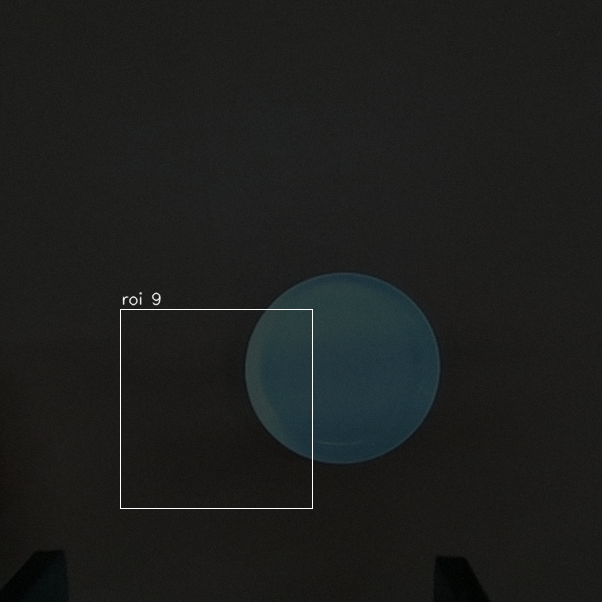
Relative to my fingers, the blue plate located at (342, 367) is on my right.
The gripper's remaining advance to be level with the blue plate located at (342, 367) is 44.2 centimeters.
